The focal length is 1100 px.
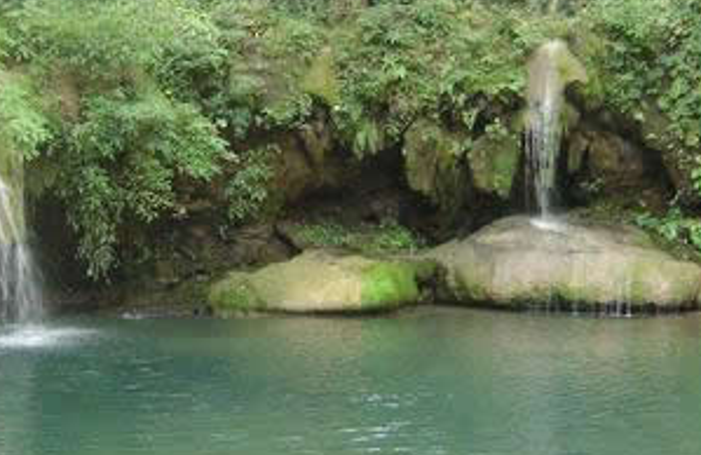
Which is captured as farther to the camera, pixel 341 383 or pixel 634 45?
pixel 634 45

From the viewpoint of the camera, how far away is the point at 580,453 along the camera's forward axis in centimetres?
823

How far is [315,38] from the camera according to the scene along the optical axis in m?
17.2

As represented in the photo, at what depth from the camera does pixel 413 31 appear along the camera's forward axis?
1778 cm

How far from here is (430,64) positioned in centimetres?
1750

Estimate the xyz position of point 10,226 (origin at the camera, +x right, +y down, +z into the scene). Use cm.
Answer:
(-408, 0, 1298)

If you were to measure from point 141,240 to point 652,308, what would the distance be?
23.6 feet

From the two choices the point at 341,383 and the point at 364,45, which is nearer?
the point at 341,383

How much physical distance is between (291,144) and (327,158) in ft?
2.28

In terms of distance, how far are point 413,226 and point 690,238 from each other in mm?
4207

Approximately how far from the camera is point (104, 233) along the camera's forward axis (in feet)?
48.5

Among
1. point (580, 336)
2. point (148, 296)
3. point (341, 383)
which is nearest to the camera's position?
point (341, 383)

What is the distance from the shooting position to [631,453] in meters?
8.27

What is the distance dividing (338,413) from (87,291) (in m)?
7.76

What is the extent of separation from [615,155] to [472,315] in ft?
15.0

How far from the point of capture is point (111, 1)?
14815 millimetres

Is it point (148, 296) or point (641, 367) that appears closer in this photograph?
point (641, 367)

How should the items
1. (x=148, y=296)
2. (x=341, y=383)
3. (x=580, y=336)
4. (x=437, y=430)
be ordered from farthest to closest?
(x=148, y=296) → (x=580, y=336) → (x=341, y=383) → (x=437, y=430)

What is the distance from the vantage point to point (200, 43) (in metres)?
15.6

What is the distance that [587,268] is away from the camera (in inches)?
608

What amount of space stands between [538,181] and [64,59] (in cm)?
756

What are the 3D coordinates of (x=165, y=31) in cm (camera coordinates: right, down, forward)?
(-245, -259, 1435)

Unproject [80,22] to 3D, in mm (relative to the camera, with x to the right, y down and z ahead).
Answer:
(-3547, -2696, 14146)
